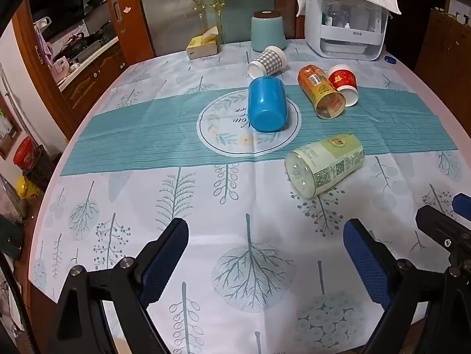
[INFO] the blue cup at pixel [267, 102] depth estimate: 32.8 cm.
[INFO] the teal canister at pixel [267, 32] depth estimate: 53.2 cm.
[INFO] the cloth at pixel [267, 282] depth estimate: 21.0 cm.
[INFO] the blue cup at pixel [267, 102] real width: 6.5 cm.
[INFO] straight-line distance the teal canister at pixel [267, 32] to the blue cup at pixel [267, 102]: 36.6 cm.
